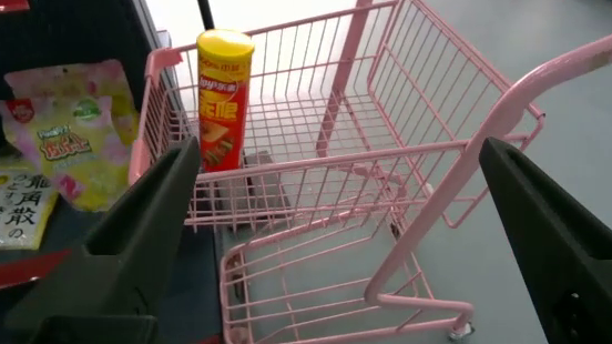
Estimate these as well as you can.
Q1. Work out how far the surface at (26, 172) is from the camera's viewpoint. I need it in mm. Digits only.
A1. 671

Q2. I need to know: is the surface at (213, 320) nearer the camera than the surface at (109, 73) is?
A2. no

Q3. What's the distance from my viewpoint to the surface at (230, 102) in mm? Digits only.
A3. 468

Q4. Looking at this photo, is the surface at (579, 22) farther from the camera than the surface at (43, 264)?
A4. yes

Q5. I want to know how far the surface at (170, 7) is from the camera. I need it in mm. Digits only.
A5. 2277

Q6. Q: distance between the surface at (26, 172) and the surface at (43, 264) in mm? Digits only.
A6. 187

